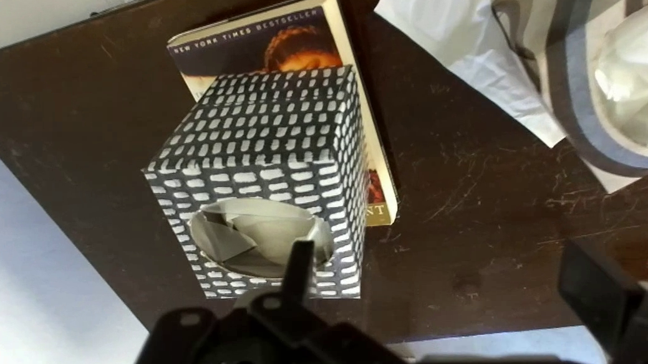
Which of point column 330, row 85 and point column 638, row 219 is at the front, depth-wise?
Point column 330, row 85.
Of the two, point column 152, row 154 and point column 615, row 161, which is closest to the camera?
Point column 615, row 161.
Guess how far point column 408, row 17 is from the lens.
36.6 cm.
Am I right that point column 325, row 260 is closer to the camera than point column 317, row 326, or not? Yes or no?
No.
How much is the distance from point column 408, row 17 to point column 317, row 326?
31.8 cm.
